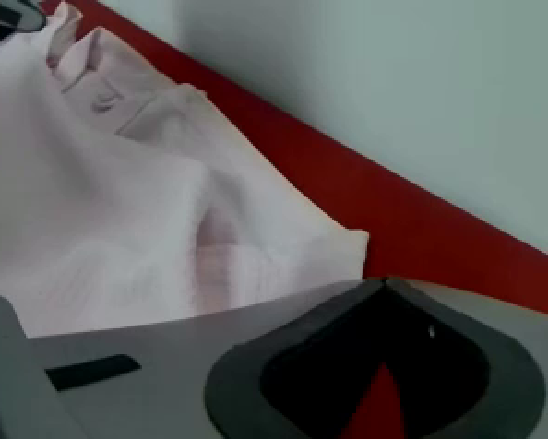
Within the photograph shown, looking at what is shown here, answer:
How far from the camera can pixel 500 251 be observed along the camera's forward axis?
0.141 metres

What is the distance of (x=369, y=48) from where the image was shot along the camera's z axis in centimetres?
13.7

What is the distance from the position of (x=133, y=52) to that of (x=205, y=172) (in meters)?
0.194

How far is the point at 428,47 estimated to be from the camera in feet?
0.359

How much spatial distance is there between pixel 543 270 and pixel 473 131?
10.6 centimetres

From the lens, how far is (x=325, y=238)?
0.542ft

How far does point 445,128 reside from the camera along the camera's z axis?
134 millimetres

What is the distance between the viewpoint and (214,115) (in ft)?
0.677

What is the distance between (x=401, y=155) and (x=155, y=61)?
0.303 meters

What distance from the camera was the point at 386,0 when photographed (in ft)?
0.359

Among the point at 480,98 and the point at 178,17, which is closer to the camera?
the point at 480,98

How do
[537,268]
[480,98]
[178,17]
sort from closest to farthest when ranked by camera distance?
1. [480,98]
2. [537,268]
3. [178,17]

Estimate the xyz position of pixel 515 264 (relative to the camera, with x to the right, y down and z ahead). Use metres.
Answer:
(0.145, 0.038, 0.135)

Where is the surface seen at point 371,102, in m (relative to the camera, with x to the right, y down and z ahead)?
(0.060, -0.075, 0.162)

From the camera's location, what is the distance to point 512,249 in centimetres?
14.0

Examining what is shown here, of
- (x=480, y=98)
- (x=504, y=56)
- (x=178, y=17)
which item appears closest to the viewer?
(x=504, y=56)

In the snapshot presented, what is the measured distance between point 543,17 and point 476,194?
4.51 inches

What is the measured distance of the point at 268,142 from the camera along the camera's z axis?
0.218m

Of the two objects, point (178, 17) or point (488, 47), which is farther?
point (178, 17)

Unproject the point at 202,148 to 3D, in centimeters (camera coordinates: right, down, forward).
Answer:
(-5.3, -4.8, 20.4)

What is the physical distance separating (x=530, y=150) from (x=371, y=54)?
0.110 m

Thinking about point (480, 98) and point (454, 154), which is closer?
point (480, 98)
